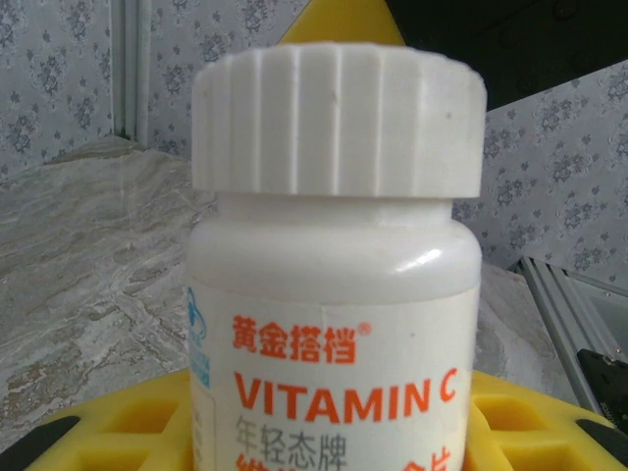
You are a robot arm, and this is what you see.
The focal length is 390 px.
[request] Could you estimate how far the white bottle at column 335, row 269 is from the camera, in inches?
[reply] The white bottle at column 335, row 269 sits about 1.6 inches away.
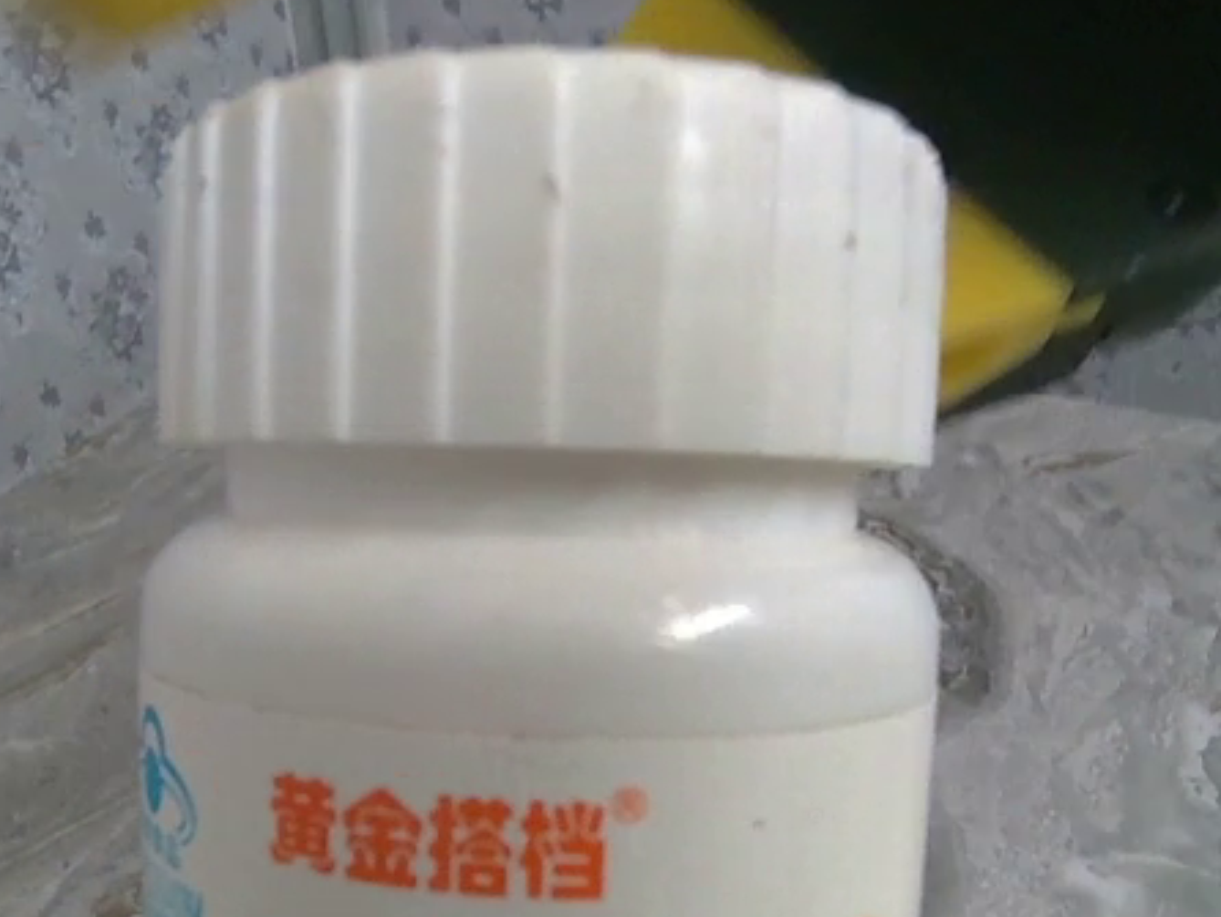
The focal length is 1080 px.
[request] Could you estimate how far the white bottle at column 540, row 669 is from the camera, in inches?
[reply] The white bottle at column 540, row 669 sits about 1.8 inches away.
